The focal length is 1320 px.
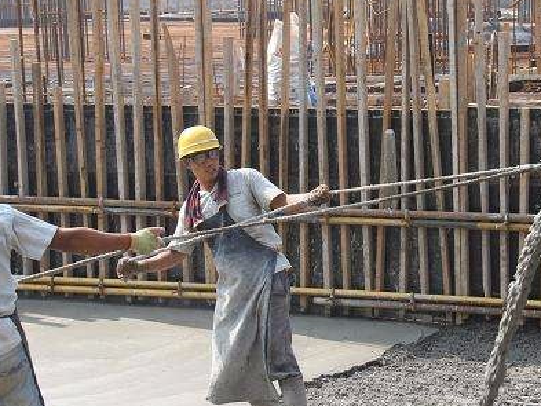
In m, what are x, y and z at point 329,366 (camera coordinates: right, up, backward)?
(0.36, -1.00, -8.07)

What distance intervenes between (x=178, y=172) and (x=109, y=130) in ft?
2.37

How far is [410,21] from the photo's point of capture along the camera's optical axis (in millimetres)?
8540

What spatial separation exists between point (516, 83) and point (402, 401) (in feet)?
14.9

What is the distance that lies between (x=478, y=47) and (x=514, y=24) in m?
7.12

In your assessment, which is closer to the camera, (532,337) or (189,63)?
(532,337)

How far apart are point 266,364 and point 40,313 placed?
3288 millimetres

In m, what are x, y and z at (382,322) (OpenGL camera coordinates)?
(0.76, -0.82, -8.99)

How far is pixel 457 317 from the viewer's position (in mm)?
8766

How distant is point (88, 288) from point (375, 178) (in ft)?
7.45

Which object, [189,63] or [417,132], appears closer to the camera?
[417,132]

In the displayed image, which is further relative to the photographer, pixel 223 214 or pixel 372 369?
pixel 372 369

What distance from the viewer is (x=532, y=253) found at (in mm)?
5482

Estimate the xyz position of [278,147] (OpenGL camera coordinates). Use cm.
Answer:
(6, 38, -913)

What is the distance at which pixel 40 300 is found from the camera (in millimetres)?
9771

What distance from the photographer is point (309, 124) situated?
9083mm

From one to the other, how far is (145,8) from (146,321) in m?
21.3

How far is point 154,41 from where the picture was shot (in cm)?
926

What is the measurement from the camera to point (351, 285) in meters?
9.05

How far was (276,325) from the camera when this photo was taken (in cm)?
655

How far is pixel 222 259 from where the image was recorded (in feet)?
21.8

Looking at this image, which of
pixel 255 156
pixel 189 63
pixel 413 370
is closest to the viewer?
pixel 413 370

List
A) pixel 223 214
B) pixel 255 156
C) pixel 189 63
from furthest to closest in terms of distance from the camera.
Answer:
pixel 189 63, pixel 255 156, pixel 223 214
